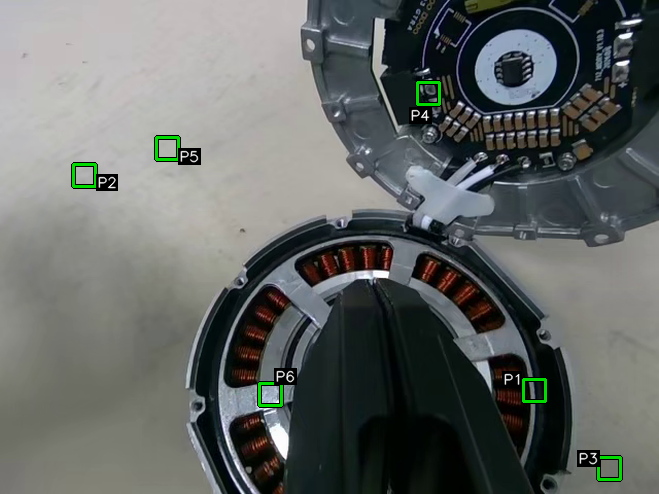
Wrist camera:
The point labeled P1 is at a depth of 4.0 inches.
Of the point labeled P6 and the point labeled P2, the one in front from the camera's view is the point labeled P6.
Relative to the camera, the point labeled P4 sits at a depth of 3.9 inches.
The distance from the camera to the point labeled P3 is 4.4 inches.
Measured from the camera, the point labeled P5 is 7.0 inches away.
